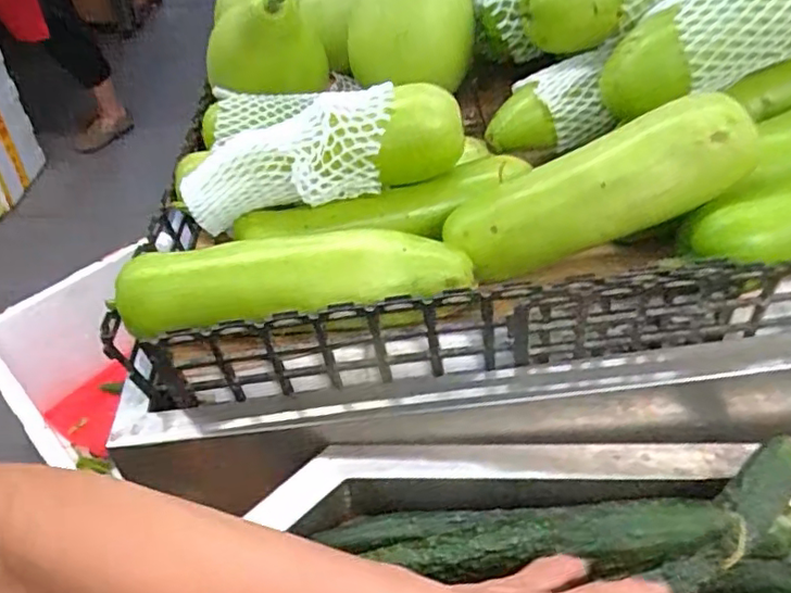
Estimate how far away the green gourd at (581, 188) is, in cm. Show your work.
Endpoints: (470, 259), (753, 120)
Physical size ≈ 21.0 cm
Size in pixels = sqrt((753 - 470)^2 + (259 - 120)^2) = 315 px
Focal length ≈ 650 px
Depth = focal length * physical size / size in pixels = 650 * 21.0 / 315 = 43.3 cm
